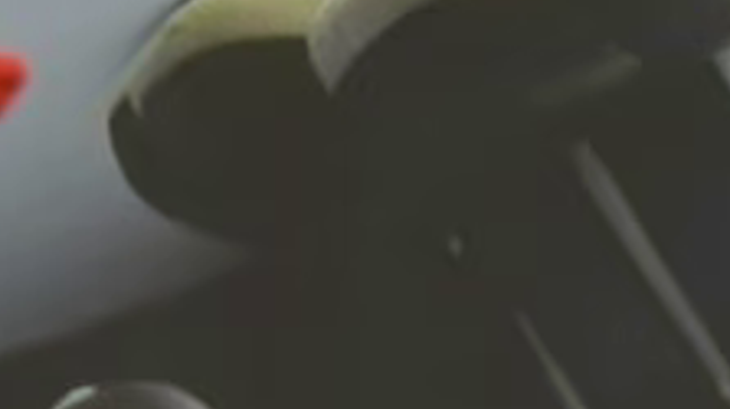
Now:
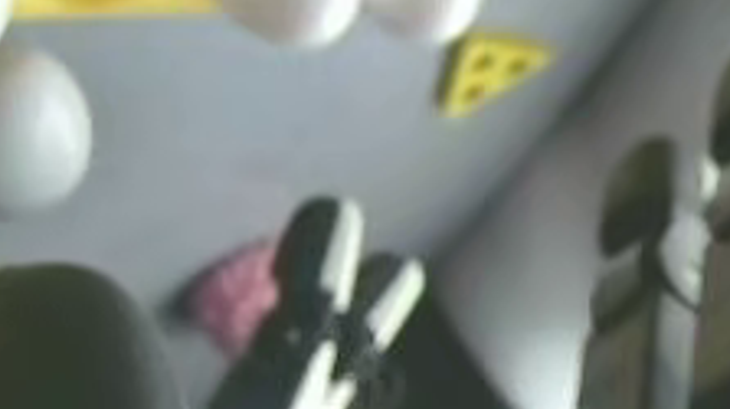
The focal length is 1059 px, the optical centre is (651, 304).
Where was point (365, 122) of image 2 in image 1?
out of view
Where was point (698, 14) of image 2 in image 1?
out of view
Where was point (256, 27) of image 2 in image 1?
out of view
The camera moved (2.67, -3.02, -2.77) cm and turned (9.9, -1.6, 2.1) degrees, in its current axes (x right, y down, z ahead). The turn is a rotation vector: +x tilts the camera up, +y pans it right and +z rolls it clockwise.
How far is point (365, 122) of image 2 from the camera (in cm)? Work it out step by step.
Match in image 1: out of view, so can't triangulate
Estimated depth ≈ 42.1 cm
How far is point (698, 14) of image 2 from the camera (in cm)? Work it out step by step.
Match in image 1: out of view, so can't triangulate
Estimated depth ≈ 44.4 cm
